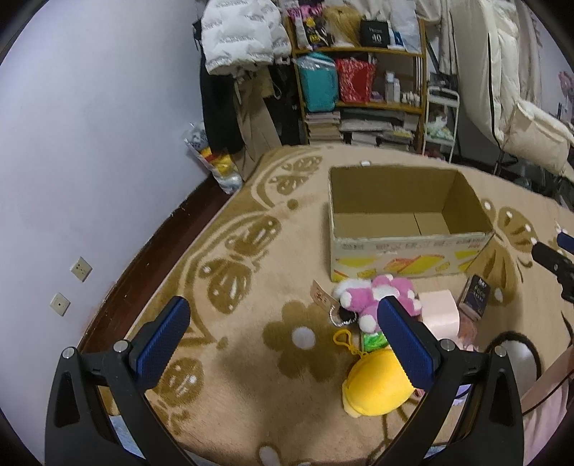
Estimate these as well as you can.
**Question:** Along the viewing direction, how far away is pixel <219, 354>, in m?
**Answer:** 0.261

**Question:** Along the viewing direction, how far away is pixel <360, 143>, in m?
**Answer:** 1.138

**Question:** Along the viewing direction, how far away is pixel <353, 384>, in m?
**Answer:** 0.182

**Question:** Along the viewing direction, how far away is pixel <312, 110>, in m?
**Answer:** 1.046

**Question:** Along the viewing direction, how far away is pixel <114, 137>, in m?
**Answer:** 0.698

